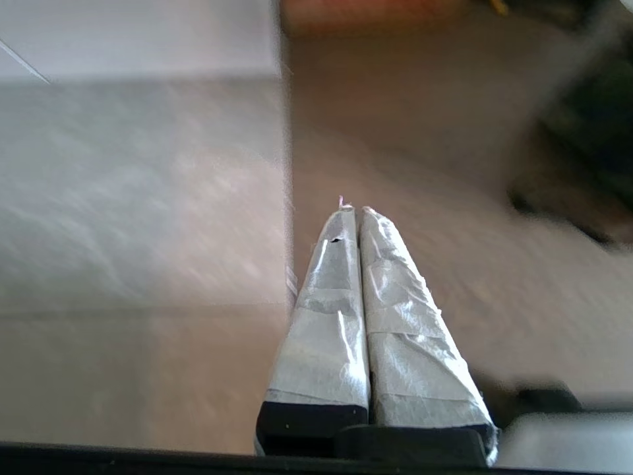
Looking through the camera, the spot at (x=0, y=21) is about 518 mm away.
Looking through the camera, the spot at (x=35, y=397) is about 661 mm away.
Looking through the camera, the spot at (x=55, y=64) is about 608 mm away.
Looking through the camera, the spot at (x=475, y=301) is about 701 mm away.
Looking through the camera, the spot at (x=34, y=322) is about 679 mm away.
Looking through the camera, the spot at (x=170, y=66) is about 623 mm away.
